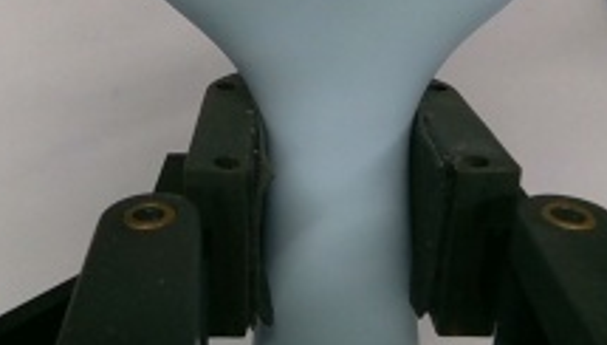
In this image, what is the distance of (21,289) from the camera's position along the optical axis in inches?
6.90

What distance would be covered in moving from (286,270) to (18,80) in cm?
14.6

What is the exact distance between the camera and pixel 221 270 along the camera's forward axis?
7.8cm

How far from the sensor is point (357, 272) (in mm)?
85

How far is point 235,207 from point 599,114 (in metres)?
0.162

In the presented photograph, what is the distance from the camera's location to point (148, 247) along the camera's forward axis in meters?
0.066

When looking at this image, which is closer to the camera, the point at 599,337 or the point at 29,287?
the point at 599,337

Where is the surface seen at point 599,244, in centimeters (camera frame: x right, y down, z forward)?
(3.2, 0.8, 6.8)

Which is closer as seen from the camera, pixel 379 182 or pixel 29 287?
pixel 379 182

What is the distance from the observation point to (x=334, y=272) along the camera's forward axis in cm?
8.5

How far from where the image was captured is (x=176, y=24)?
201mm

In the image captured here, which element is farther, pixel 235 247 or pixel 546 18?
pixel 546 18

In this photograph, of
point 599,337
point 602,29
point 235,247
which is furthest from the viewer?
point 602,29

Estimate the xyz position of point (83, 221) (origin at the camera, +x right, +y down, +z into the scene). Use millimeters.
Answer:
(-65, 15, 182)

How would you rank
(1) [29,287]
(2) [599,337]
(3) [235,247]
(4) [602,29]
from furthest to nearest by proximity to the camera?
(4) [602,29] > (1) [29,287] > (3) [235,247] > (2) [599,337]

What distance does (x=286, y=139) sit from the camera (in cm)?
8.9

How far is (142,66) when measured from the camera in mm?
196

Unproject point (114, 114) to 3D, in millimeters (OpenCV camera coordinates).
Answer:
(-60, -18, 191)

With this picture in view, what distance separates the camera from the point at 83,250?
0.179 metres

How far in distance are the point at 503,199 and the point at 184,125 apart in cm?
13.0

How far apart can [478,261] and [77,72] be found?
0.155 m
